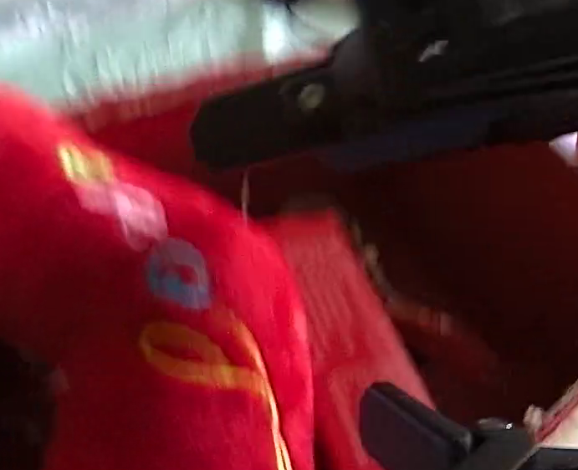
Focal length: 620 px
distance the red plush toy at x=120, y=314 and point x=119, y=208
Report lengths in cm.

3.3 cm

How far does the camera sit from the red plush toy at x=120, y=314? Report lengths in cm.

17.9 cm

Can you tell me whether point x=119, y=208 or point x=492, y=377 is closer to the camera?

point x=119, y=208

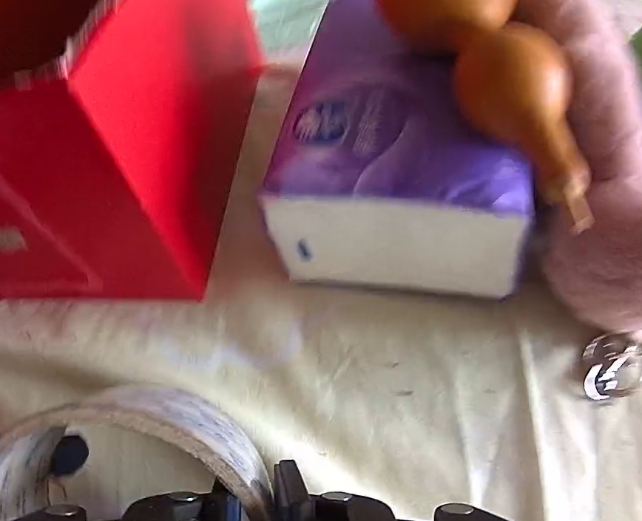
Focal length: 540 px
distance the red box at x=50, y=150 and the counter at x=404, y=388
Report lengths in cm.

15.5 cm

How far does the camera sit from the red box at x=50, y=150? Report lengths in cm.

16.6 cm

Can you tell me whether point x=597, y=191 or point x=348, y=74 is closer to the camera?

point x=597, y=191

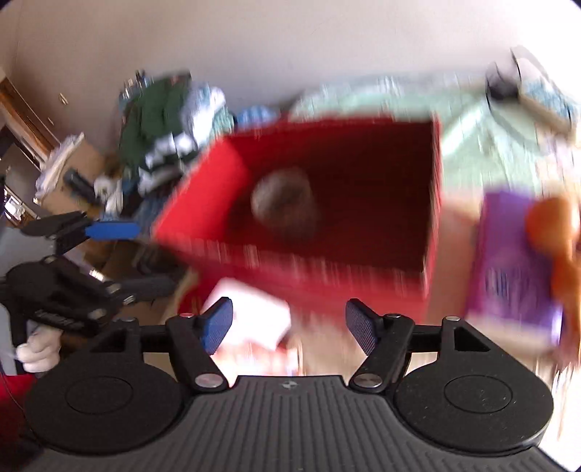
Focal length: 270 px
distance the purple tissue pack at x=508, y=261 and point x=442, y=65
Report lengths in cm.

48.3 cm

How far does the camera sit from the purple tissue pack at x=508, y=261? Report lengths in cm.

17.9 cm

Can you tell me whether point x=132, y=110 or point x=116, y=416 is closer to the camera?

point x=116, y=416

